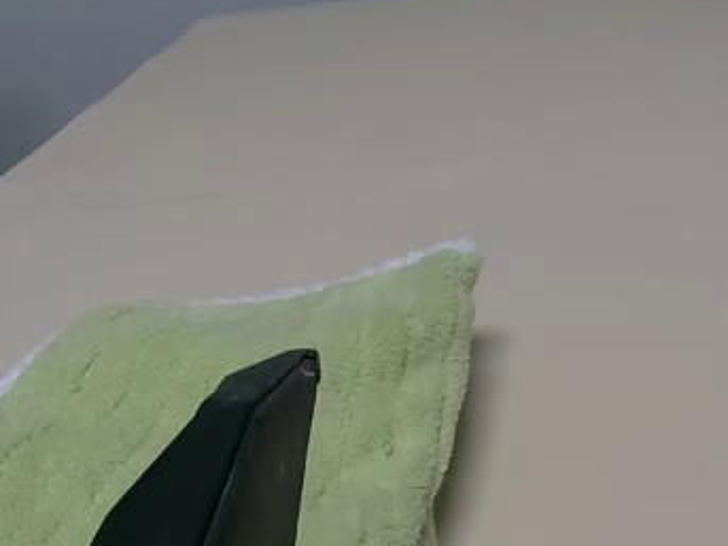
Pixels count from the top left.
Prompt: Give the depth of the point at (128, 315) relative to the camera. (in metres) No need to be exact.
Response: The point at (128, 315) sits about 0.26 metres away.

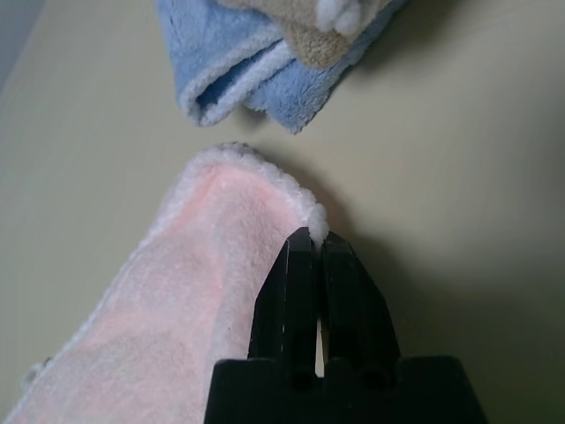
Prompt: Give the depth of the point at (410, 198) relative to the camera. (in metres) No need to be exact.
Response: The point at (410, 198) sits about 0.12 metres away.

